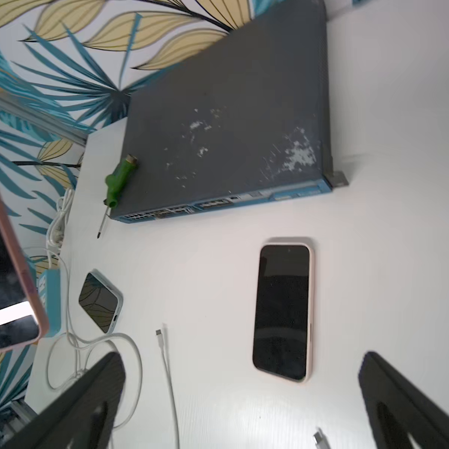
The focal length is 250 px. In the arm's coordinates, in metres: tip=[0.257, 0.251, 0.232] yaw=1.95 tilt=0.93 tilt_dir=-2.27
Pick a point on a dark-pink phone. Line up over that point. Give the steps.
Dark-pink phone: pixel (0, 328)
Spot straight below the gripper: (350, 330)
Error right in the image ≈ -0.234 m
Error up in the image ≈ 0.004 m
Image right, in the arm's axes = (cos(yaw), sin(yaw)) = (cos(1.95), sin(1.95)) = (-0.370, 0.929)
Image up, in the arm's axes = (-sin(yaw), cos(yaw)) = (-0.929, -0.370)
Move = error right × image right + error up × image up = -0.234 × (-0.370, 0.929) + 0.004 × (-0.929, -0.370) = (0.083, -0.219) m
New position = tip + move = (0.257, 0.251) + (0.083, -0.219) = (0.340, 0.032) m
Length of the move = √(0.083² + (-0.219)²) = 0.234 m
Lined up already (within 0.02 m)? 0.234 ≥ 0.02, so no
